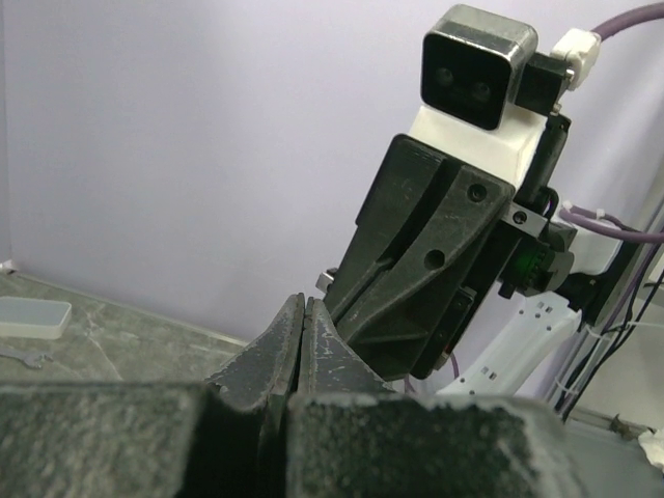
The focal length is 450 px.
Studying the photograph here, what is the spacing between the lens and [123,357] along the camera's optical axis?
2.146 ft

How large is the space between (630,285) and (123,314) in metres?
0.793

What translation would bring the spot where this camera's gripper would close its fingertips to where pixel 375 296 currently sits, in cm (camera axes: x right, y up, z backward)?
(2.5, 0.0, -3.0)

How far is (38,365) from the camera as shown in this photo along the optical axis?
0.596 meters

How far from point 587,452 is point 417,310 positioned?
708mm

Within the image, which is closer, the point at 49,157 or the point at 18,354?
the point at 18,354

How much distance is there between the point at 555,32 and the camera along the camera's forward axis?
0.584m

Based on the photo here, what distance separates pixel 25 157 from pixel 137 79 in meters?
0.253

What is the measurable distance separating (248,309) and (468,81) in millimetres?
666

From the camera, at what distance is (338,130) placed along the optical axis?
66.8 centimetres

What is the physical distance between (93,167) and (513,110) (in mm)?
725

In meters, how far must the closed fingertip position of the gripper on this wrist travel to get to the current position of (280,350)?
0.053

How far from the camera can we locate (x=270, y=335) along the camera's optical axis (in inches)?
4.13

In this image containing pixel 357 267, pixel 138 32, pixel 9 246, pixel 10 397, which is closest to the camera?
pixel 10 397

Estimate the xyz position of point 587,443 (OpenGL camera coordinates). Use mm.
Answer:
(424, -323, -739)

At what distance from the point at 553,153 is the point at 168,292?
70.0 centimetres

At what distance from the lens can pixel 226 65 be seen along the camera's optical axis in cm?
65.6

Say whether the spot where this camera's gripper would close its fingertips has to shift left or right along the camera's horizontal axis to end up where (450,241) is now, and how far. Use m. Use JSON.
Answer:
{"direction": "right", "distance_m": 0.056}

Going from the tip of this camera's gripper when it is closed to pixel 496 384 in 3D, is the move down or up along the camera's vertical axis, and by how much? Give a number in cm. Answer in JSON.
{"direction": "down", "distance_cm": 12.8}

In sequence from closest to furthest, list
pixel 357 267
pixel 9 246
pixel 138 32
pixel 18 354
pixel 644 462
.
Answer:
pixel 357 267
pixel 18 354
pixel 138 32
pixel 644 462
pixel 9 246

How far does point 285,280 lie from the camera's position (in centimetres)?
76.6

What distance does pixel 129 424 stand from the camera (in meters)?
0.032

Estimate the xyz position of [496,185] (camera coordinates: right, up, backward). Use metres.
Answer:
(0.066, 0.026, -0.181)

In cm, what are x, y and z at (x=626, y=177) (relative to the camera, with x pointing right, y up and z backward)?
(42.4, 10.2, -64.6)

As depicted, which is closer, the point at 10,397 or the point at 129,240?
the point at 10,397

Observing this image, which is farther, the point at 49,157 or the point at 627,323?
the point at 49,157

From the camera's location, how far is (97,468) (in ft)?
0.099
